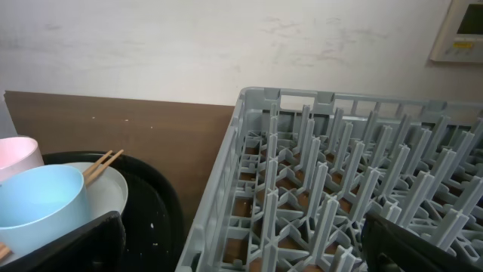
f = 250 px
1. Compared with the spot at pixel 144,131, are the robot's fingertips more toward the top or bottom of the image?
bottom
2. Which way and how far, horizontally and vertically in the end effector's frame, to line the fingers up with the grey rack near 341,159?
right by 15.7 centimetres / down by 12.0 centimetres
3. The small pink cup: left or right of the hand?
left
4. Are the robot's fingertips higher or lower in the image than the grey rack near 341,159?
lower
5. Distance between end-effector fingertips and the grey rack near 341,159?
32.7 centimetres
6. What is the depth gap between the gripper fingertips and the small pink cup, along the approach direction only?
18.6 centimetres
